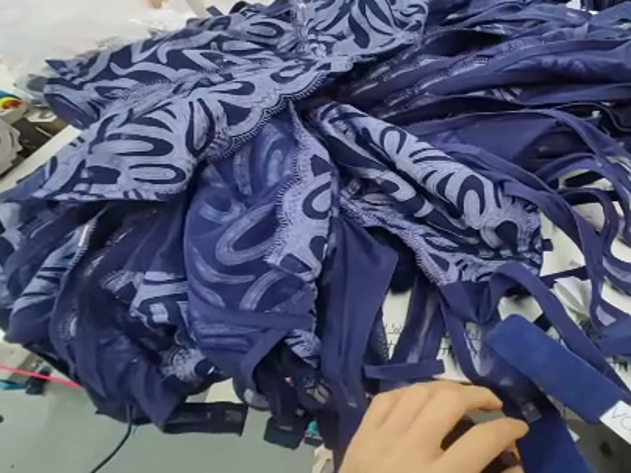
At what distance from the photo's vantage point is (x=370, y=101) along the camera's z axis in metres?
0.36

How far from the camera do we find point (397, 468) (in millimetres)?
225

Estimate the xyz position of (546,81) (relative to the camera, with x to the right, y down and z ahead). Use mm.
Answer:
(159, -143, 307)

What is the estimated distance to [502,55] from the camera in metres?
0.32

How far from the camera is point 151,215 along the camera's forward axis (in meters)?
0.36

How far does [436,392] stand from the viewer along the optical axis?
24.4cm

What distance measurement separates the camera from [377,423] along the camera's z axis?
26.2 centimetres

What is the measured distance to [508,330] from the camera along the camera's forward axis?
26.7cm

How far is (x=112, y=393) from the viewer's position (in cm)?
33.9

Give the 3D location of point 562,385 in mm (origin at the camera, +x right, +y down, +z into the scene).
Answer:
(130, 106, 243)

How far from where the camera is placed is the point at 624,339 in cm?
24.1
